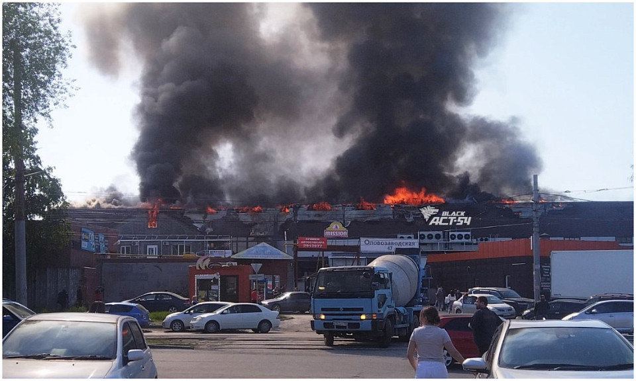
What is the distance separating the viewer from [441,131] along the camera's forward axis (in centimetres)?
6481

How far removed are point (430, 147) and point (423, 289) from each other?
1664 inches

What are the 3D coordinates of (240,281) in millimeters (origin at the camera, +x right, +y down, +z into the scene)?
(-4240, 5004, 37188)

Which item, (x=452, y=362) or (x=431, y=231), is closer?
(x=452, y=362)

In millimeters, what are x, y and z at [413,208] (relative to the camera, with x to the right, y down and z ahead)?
(9102, 1744, 64812)

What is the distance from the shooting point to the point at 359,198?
66562 mm

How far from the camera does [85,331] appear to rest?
26.3 feet

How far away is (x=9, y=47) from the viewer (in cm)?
1945

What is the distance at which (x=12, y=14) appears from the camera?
756 inches

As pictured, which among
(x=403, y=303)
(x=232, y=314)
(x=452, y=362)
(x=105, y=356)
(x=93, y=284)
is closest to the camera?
(x=105, y=356)

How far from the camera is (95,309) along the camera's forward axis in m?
18.0

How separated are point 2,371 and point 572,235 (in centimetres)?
6108

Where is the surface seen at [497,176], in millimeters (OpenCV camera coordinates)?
(18201, -1441, 68500)

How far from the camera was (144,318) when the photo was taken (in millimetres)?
27547

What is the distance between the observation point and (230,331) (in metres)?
27.2

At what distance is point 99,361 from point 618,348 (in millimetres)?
5629

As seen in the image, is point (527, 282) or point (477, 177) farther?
point (477, 177)

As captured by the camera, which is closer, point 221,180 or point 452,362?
point 452,362

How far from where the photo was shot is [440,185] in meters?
67.1

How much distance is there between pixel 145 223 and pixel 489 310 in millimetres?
51884

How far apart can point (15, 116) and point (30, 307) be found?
1913cm

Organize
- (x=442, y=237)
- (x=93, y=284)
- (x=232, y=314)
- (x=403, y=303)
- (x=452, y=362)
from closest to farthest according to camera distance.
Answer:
(x=452, y=362), (x=403, y=303), (x=232, y=314), (x=93, y=284), (x=442, y=237)

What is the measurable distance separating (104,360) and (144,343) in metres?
1.37
